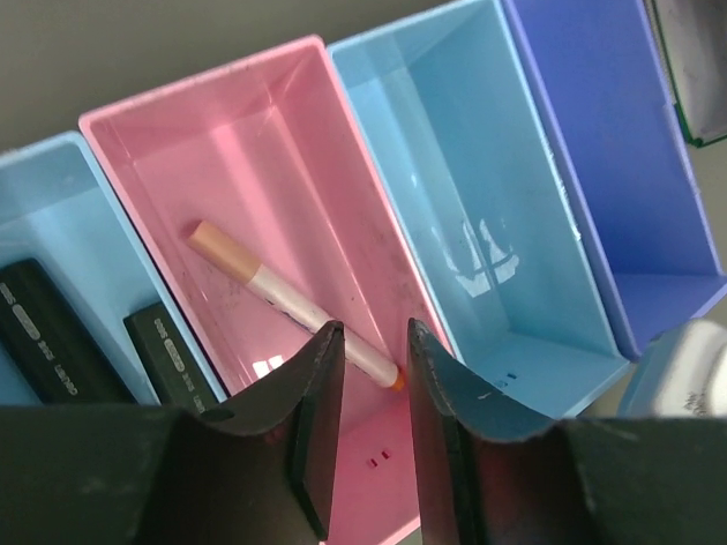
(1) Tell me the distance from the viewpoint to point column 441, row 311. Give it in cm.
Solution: 24.2 cm.
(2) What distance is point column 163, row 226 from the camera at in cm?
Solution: 19.1 cm.
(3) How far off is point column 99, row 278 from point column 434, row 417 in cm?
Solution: 16.4 cm.
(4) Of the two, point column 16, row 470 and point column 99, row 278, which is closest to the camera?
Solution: Point column 16, row 470.
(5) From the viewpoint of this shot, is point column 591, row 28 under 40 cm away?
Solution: Yes.
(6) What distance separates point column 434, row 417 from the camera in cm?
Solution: 7.3 cm.
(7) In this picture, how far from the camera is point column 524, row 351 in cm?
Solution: 23.7 cm.
